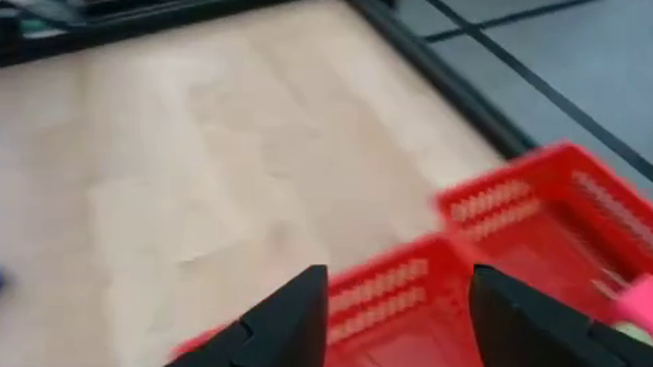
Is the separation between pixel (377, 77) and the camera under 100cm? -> Yes
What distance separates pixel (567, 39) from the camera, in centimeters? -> Approximately 204.7cm.
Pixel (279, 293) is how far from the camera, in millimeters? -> It's 87mm away.
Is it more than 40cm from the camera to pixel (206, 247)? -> No
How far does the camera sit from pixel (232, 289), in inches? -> 11.0in, roughly.
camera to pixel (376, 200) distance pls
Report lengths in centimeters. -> Looks like 32.3cm.
